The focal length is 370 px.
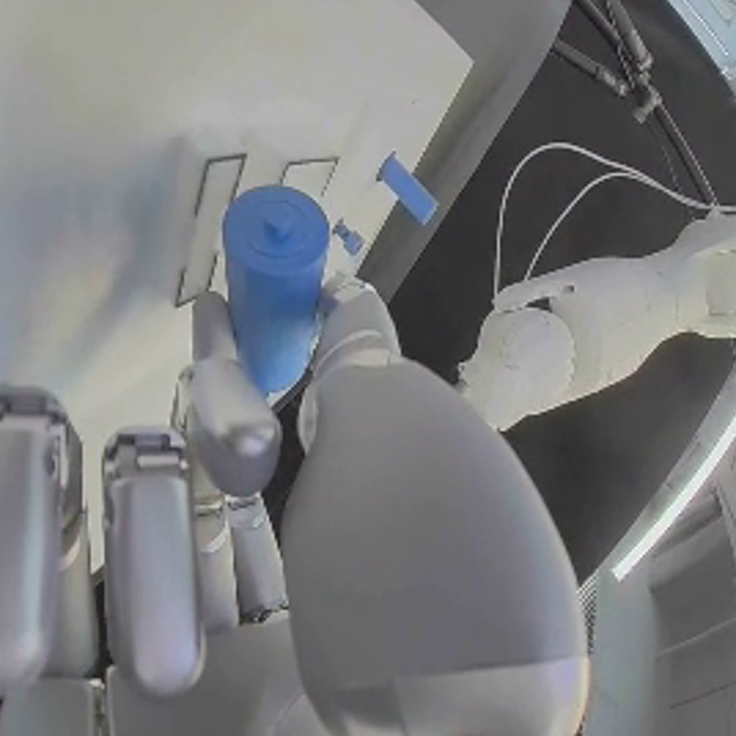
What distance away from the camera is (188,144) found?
0.101 meters

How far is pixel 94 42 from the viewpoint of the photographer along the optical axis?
0.056 meters

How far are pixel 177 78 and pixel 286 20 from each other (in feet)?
0.143

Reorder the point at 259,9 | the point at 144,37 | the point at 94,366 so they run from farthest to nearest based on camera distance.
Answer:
the point at 94,366
the point at 259,9
the point at 144,37

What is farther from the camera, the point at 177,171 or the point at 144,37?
the point at 177,171

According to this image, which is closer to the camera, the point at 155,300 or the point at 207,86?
the point at 207,86

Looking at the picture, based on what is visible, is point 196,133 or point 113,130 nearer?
point 113,130

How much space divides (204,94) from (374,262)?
370 mm

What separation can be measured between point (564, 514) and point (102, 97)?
1.133 metres

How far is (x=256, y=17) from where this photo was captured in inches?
3.62

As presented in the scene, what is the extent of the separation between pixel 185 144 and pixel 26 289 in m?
0.061

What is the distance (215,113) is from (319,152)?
0.079 m

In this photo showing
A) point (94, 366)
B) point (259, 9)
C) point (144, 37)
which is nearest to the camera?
point (144, 37)

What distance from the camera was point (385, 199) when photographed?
31.0cm

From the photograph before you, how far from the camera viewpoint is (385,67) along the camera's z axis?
6.84 inches

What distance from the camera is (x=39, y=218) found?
0.068m

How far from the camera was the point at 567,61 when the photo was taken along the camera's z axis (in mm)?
553

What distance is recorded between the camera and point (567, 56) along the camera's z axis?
0.543 m

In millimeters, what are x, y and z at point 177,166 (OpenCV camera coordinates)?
(-59, -54, 103)

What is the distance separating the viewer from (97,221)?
8.7 centimetres

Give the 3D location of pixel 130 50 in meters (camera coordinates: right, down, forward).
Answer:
(-0.054, -0.064, 0.066)

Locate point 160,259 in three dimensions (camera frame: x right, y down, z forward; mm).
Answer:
(-77, -34, 122)

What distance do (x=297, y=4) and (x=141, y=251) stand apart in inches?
3.46
